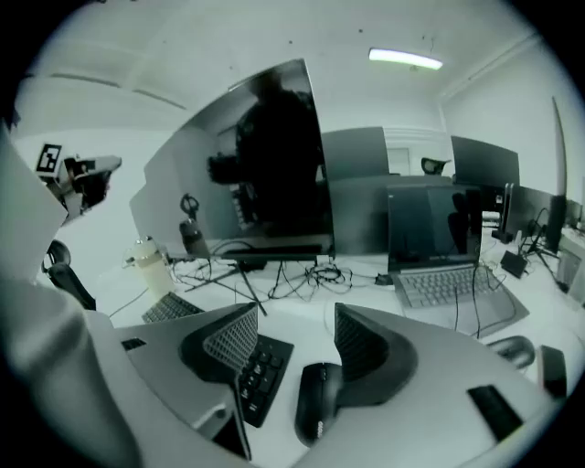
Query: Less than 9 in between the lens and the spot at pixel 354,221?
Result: No.
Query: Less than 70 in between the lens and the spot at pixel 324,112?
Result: No.
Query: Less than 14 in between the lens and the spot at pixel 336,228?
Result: No.
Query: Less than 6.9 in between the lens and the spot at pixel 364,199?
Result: No.
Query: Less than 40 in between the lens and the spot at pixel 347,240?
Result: Yes.
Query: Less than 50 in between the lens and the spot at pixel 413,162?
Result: No.
